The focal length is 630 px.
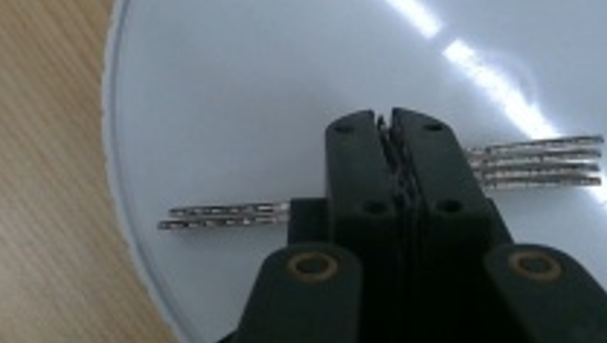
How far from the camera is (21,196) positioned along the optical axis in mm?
162

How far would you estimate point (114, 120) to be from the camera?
14.2 centimetres

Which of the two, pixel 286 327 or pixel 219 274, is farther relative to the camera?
pixel 219 274

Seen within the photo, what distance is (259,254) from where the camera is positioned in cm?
14.7

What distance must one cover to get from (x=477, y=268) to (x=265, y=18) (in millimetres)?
83

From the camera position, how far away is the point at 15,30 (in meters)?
0.161

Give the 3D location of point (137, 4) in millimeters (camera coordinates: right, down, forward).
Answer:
(-37, -38, 141)

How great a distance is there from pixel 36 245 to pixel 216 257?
0.159 ft

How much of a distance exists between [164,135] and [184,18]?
0.026 metres

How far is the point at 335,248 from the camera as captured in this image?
77mm

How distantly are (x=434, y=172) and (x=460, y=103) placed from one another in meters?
0.050

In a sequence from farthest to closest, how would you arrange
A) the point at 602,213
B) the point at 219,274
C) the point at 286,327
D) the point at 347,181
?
the point at 219,274
the point at 602,213
the point at 347,181
the point at 286,327

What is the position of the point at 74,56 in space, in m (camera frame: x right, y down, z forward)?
(-0.057, -0.029, 0.158)

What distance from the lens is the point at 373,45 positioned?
0.135m

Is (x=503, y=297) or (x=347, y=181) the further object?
(x=347, y=181)

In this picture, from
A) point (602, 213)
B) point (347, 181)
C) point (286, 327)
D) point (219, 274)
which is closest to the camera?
point (286, 327)

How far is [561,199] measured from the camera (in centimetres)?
13.0

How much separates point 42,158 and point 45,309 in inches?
1.48

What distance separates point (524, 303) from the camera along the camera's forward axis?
6.5 cm

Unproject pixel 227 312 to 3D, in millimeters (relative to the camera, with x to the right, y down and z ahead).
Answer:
(-17, 33, 151)

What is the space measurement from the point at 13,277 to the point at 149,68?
0.066 meters

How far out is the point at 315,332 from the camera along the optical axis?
0.062 m

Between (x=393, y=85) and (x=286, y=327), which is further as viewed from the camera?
(x=393, y=85)
